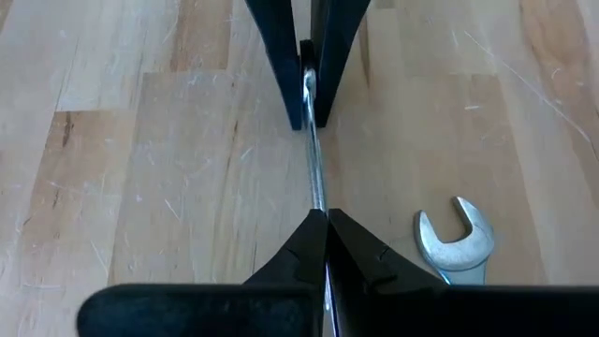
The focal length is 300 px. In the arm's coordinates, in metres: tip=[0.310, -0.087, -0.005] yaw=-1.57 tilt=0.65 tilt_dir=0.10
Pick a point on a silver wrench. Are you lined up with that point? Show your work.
Silver wrench: at (459, 257)
Where the gripper would land, going straight down: (329, 226)
Error right in the picture ≈ 0.046 m
Error up in the picture ≈ -0.012 m
Picture right, in the arm's axes = (cos(yaw), sin(yaw)) = (cos(-1.57), sin(-1.57)) = (0.001, -1.000)
Picture up, in the arm's axes = (-sin(yaw), cos(yaw)) = (1.000, 0.001)
Move = error right · picture right + error up · picture up = 0.046 · (0.001, -1.000) + (-0.012) · (1.000, 0.001) = (-0.012, -0.046) m
New position = tip + move = (0.310, -0.087) + (-0.012, -0.046) = (0.298, -0.133) m
Distance to move = √((-0.012)² + (-0.046)²) = 0.048 m
Lined up (within 0.02 m)? 0.048 ≥ 0.02, so no
